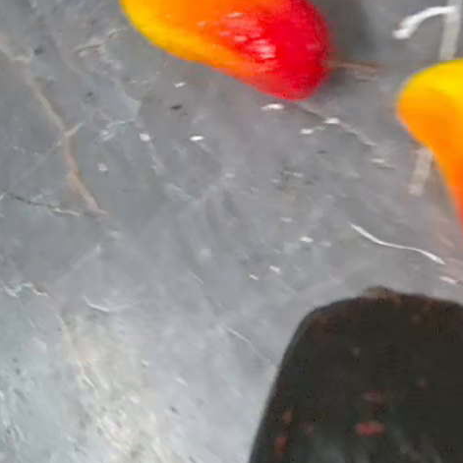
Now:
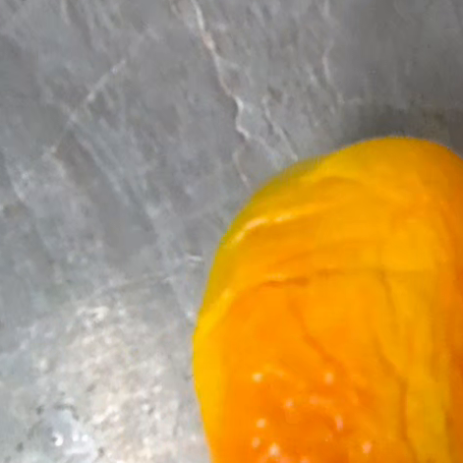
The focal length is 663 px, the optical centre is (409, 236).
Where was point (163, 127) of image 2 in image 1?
out of view
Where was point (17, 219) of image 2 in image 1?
out of view
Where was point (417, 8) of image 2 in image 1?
out of view
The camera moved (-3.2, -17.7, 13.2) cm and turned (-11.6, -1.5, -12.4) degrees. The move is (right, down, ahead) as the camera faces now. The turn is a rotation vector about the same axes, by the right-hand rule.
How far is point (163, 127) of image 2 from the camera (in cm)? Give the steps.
Match in image 1: out of view, so can't triangulate
Depth by eye ≈ 10.2 cm
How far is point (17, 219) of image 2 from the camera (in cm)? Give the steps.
Match in image 1: out of view, so can't triangulate
Depth by eye ≈ 10.4 cm
